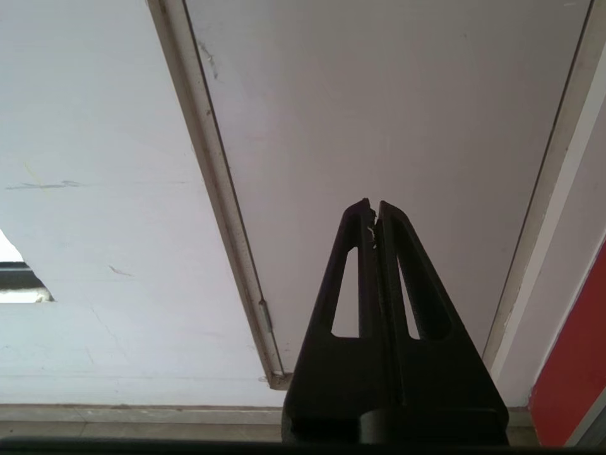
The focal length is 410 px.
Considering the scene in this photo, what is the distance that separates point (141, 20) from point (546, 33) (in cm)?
50.8

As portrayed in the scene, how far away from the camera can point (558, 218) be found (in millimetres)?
632

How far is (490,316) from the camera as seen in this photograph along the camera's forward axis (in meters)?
0.850

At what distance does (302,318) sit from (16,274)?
62.3 centimetres

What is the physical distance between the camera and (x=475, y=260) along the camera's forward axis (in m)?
0.751

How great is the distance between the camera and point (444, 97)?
56.5 centimetres

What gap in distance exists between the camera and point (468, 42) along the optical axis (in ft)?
1.696

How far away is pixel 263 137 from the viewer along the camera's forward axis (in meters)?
0.635

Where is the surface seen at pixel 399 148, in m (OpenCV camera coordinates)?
(0.149, -0.121, 0.622)

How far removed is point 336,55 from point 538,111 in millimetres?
299

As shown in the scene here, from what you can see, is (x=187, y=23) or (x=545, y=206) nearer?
(x=187, y=23)

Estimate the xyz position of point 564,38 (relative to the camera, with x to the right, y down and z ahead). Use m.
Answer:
(0.336, -0.243, 0.500)

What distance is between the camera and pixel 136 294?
85.3 centimetres

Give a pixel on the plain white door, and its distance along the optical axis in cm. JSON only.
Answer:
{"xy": [387, 114], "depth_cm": 58.9}

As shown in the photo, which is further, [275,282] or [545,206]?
[275,282]

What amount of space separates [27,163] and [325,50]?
1.625ft

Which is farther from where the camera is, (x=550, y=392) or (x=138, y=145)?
(x=550, y=392)

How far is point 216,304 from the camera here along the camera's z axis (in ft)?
2.796
